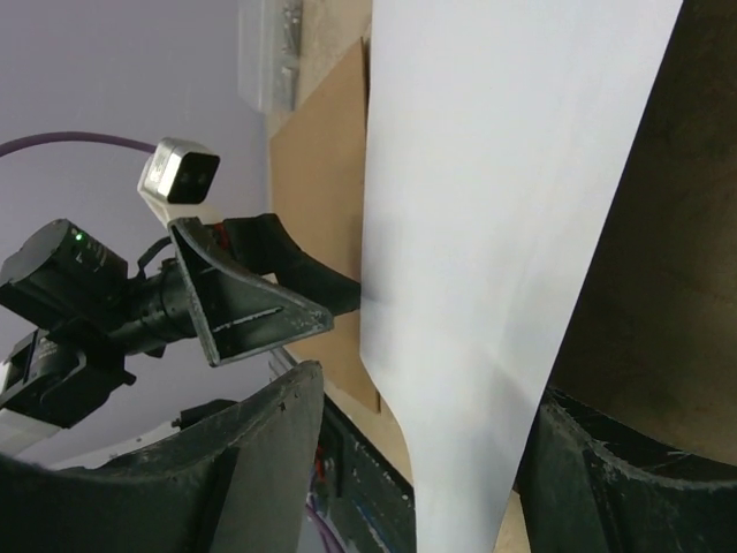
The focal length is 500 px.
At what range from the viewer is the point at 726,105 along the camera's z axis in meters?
0.138

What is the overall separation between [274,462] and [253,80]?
2.112ft

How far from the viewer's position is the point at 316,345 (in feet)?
1.908

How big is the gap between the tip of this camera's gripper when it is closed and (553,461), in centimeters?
6.0

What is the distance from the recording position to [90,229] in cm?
77.3

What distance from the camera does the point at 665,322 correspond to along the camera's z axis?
6.30 inches

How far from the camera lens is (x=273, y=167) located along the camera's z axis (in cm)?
75.6

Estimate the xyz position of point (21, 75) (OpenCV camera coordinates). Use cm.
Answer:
(-47.1, -27.4, 72.8)

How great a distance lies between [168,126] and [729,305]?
0.809 m

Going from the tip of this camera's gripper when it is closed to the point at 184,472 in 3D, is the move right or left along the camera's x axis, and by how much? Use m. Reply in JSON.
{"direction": "left", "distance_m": 0.036}

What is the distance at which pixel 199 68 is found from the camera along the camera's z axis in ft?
2.631

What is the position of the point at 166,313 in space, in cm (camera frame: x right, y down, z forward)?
(-14.7, 2.8, 38.2)

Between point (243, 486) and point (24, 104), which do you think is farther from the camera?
point (24, 104)

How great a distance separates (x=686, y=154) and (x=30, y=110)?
837 mm

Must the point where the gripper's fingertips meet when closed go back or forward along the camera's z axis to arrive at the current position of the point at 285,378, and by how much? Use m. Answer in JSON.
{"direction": "back", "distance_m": 0.021}

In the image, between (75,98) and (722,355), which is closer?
(722,355)

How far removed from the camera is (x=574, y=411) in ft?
0.311

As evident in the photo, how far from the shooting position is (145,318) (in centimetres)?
38.8

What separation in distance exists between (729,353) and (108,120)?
0.833 metres

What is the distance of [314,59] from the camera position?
1.799 feet

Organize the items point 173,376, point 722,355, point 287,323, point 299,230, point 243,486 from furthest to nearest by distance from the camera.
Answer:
point 173,376, point 299,230, point 287,323, point 722,355, point 243,486

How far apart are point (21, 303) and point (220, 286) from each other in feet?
0.474

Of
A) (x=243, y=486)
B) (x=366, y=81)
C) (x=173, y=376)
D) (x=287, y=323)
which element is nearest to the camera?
(x=243, y=486)

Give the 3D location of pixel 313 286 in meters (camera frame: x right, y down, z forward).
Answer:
(-0.043, 0.008, 0.413)

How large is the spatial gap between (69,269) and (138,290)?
49 mm

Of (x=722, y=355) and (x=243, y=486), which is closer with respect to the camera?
(x=243, y=486)

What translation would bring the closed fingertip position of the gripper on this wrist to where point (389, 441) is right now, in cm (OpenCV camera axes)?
(0.5, 10.4, 25.1)
